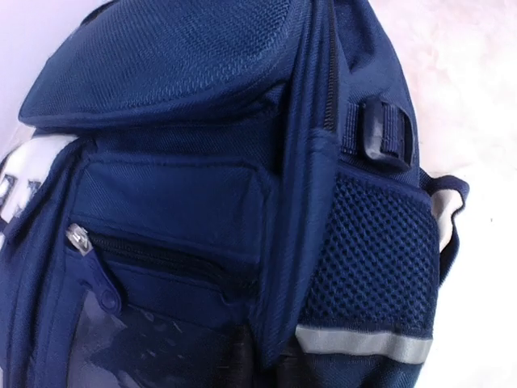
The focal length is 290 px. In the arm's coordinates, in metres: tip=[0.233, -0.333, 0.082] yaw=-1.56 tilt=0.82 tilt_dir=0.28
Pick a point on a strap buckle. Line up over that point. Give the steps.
Strap buckle: pixel (381, 133)
Where the gripper would land: (262, 335)
Gap right in the picture ≈ 0.052 m
Gap up in the picture ≈ 0.076 m
Picture right, in the arm's axes = (cos(yaw), sin(yaw)) = (cos(-1.56), sin(-1.56)) = (0.011, -1.000)
Picture up, in the arm's axes = (-sin(yaw), cos(yaw)) = (1.000, 0.011)
Move = gap right × picture right + gap up × picture up = 0.052 × (0.011, -1.000) + 0.076 × (1.000, 0.011) = (0.077, -0.051) m
Goal = tip + move = (0.233, -0.333) + (0.077, -0.051) = (0.310, -0.384) m
Distance to move = √(0.077² + (-0.051)²) = 0.092 m
Lined up before moving (within 0.02 m)? 0.092 ≥ 0.02, so no
